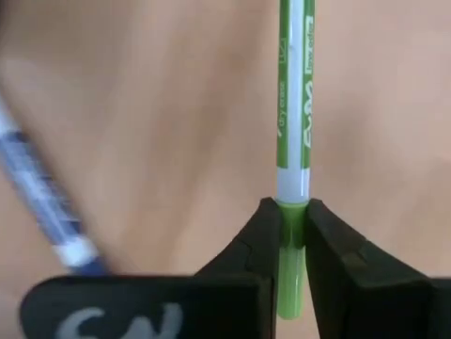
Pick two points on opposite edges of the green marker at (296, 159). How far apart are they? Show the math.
Physical span ≈ 1.0 cm
Edges: (277, 159), (309, 159)
Apparent span = 309 − 277 = 32 px
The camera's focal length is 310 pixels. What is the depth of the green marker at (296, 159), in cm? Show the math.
Depth = focal length × physical span / apparent span = 310 × 1.0 / 32 = 9.7 cm
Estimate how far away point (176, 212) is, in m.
0.140
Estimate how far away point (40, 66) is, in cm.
12.0
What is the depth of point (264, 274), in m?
0.060
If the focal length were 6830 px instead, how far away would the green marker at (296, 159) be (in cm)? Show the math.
Depth = focal length × physical span / apparent span = 6830 × 1.0 / 32 = 213.4 cm
